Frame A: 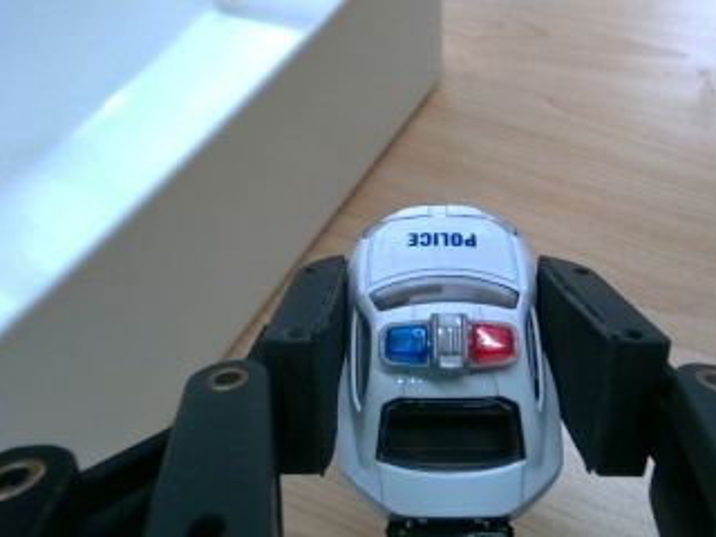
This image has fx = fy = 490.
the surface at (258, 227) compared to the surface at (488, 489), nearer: The surface at (488, 489)
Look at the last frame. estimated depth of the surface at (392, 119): 9.0 in
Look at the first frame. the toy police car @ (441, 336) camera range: 3.3 in
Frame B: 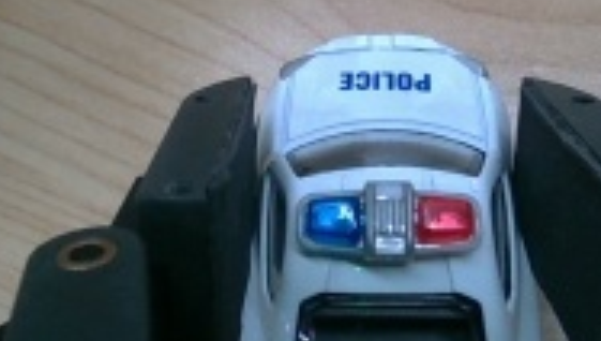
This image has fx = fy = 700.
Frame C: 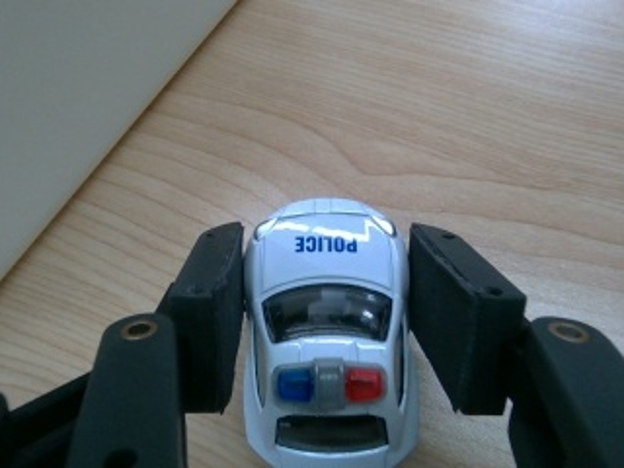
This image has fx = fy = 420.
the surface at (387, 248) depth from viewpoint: 3.6 in
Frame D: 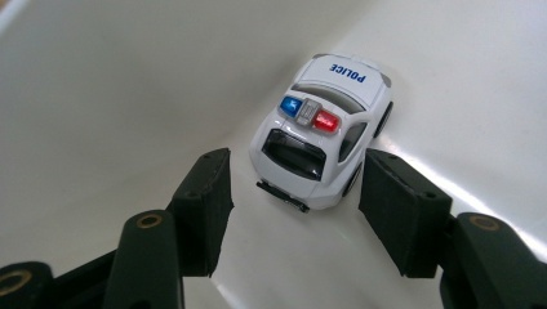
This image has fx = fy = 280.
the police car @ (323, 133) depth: 3.6 in
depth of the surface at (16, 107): 2.7 in
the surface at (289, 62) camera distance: 5.0 in
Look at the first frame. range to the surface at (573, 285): 3.3 in
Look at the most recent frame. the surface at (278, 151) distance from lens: 3.9 in
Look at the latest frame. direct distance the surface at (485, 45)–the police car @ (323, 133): 3.3 in
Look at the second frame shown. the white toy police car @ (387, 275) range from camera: 3.4 in
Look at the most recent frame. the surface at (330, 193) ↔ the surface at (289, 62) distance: 2.5 in
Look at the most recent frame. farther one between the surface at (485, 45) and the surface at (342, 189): The surface at (485, 45)
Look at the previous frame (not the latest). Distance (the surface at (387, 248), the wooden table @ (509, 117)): 3.7 in
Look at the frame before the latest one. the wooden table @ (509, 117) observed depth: 6.0 in
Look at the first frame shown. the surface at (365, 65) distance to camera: 7.3 in
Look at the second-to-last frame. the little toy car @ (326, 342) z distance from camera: 3.2 in
